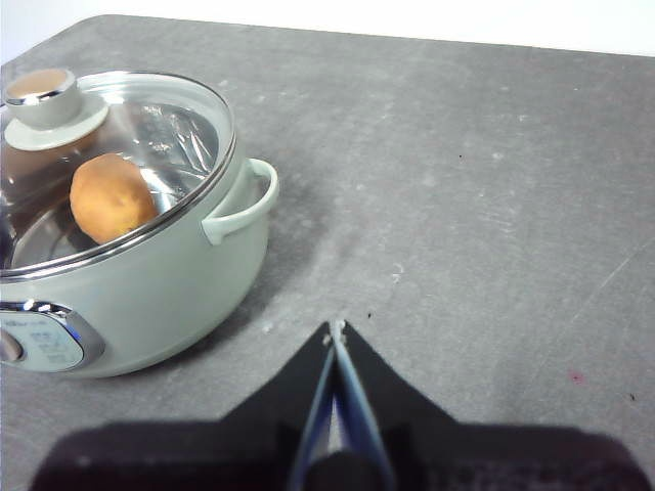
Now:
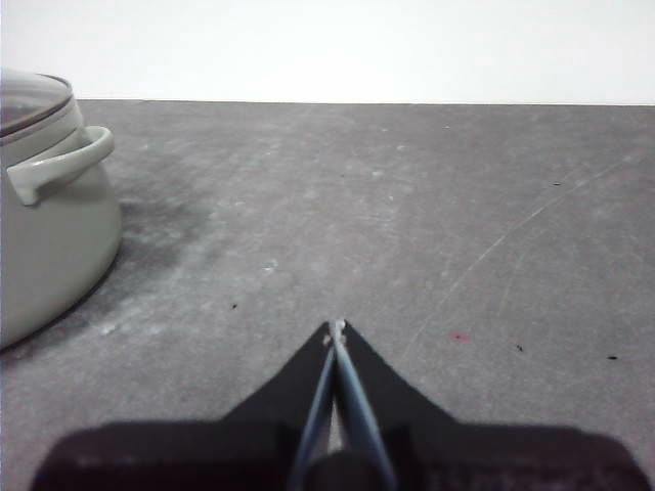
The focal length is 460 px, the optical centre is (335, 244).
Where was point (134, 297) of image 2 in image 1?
[283, 294]
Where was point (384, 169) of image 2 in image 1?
[505, 150]
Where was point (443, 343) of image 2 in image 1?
[562, 382]
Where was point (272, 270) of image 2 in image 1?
[399, 277]
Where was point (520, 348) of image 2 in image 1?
[633, 397]
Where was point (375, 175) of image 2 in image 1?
[495, 158]
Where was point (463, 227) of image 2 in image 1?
[587, 242]
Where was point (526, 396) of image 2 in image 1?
[632, 448]
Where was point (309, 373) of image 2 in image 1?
on the gripper
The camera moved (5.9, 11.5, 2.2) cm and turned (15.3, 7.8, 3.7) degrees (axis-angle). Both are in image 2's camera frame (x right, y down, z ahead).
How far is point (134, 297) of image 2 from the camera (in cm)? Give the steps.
Match in image 1: (283, 294)
Lens distortion: small
With the camera's turn undone = (283, 294) rotated by (-15.3, -7.8, -3.7) degrees = (220, 434)
Disparity in y = 434 - 297 = 137 px
Pixels from centre = 434 - 244 = 190 px
Depth = (focal length × move down - pixels from centre × move ahead) / disparity = (460 × 11.5 - 190 × 2.2) / 137 = (5290 - 418) / 137 = 4872 / 137 = 35.6 cm
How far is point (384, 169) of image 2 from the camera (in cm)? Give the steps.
Match in image 1: (505, 150)
Lens distortion: small
With the camera's turn undone = (505, 150) rotated by (-15.3, -7.8, -3.7) degrees = (432, 267)
Disparity in y = 267 - 169 = 98 px
Pixels from centre = 267 - 244 = 23 px
Depth = (focal length × move down - pixels from centre × move ahead) / disparity = (460 × 11.5 - 23 × 2.2) / 98 = (5290 - 50.6) / 98 = 5239.4 / 98 = 53.5 cm
